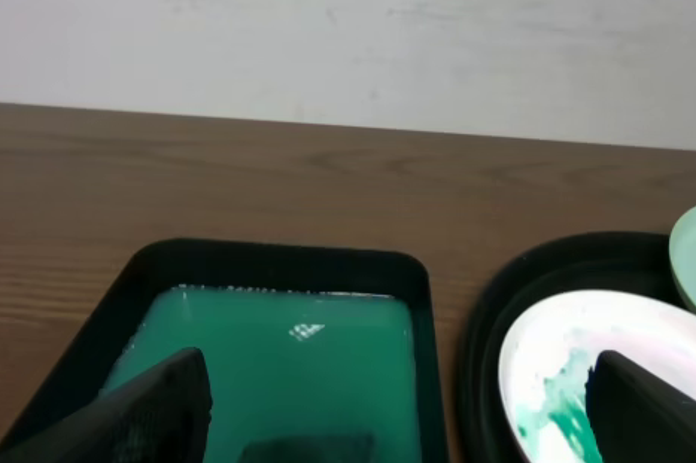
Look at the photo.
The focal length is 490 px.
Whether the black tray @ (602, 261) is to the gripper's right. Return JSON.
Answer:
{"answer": true}
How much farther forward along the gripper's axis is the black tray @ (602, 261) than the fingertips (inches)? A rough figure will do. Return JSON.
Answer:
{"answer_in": 11}
